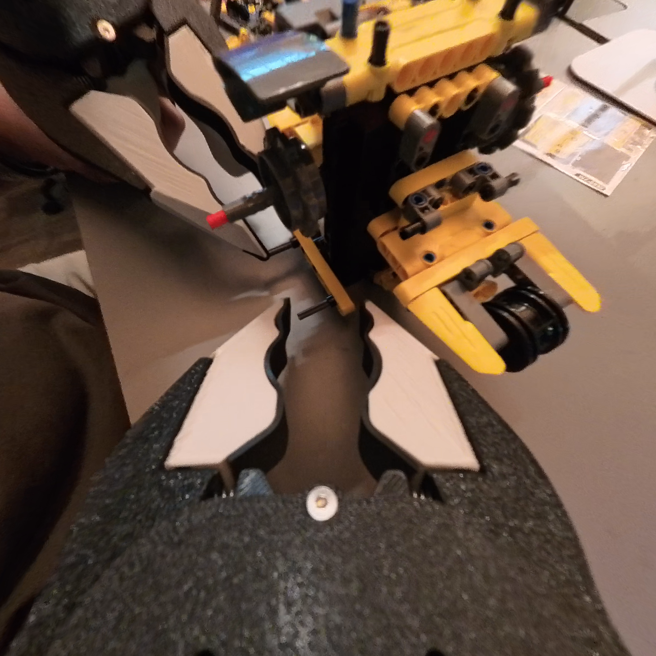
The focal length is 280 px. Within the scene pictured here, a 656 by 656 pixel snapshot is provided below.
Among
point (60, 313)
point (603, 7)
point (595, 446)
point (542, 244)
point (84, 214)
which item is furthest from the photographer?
point (603, 7)

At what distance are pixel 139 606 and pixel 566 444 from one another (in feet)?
0.648

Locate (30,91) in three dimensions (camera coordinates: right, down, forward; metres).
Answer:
(-0.122, -0.097, 0.113)

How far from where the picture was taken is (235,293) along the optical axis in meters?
0.185

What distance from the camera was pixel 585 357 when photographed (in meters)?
0.174

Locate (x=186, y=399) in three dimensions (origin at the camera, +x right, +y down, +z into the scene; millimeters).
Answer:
(-40, 20, 78)

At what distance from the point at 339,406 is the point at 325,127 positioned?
0.431 feet

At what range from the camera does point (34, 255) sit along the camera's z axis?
40.12 inches

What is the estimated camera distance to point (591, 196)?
0.228 meters

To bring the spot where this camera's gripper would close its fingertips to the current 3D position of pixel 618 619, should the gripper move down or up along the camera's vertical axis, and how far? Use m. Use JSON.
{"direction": "down", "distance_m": 0.146}

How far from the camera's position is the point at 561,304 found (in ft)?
0.343

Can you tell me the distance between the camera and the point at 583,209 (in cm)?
22.3

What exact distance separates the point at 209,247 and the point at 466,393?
0.620 ft

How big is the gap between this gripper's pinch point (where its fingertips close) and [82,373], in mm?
201

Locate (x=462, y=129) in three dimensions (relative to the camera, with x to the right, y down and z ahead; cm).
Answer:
(5.1, -7.6, 10.5)

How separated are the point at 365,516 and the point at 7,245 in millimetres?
1598

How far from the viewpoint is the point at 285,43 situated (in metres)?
0.074

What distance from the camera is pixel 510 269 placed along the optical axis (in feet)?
0.373

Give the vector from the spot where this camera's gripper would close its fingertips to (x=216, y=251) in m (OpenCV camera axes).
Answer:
(-0.080, -0.040, 0.044)

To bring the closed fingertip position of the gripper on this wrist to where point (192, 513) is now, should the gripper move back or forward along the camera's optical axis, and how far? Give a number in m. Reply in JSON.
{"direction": "back", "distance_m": 0.102}

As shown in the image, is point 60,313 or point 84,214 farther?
point 60,313

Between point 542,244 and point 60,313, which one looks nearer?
point 542,244

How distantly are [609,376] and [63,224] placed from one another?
1567mm

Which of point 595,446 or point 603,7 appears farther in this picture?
point 603,7

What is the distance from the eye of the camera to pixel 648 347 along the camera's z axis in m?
0.177

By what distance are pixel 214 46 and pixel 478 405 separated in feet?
0.667

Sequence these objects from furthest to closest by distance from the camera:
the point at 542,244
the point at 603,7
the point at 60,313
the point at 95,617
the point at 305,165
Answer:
the point at 603,7, the point at 60,313, the point at 542,244, the point at 305,165, the point at 95,617
